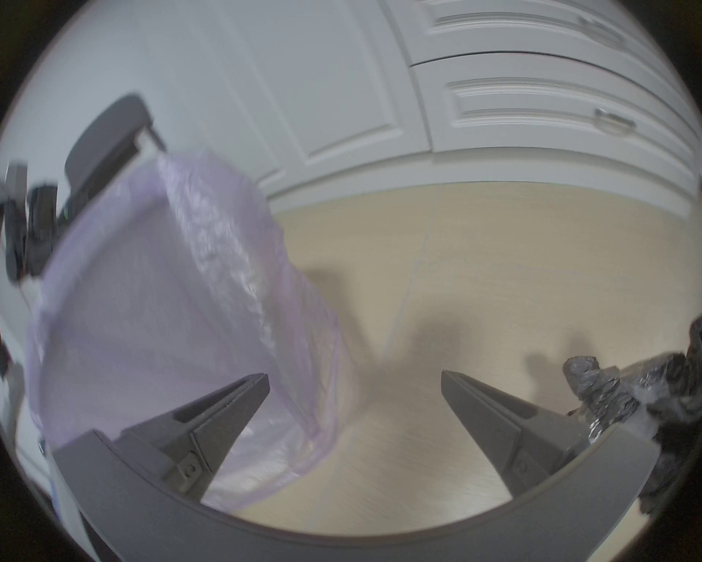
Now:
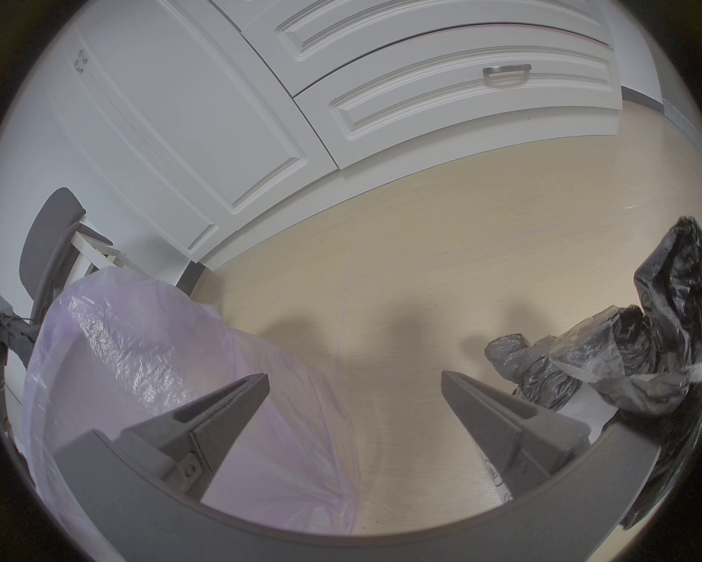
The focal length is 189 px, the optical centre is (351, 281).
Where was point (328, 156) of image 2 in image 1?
[426, 134]
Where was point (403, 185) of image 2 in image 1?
[490, 189]
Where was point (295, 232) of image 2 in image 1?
[364, 201]
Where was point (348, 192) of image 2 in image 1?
[432, 177]
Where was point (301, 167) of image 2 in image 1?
[394, 137]
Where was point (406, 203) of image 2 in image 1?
[492, 207]
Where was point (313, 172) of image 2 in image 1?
[404, 146]
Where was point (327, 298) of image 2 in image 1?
[392, 273]
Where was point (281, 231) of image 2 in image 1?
[348, 195]
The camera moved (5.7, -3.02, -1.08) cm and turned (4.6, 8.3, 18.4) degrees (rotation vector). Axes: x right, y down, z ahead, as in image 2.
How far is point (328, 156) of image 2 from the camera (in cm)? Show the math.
Same point in image 1: (426, 134)
Lens distortion: too large to triangulate
Depth by eye ≈ 36.3 cm
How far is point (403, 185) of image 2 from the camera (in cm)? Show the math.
Same point in image 1: (490, 189)
Lens distortion: too large to triangulate
Depth by eye ≈ 37.8 cm
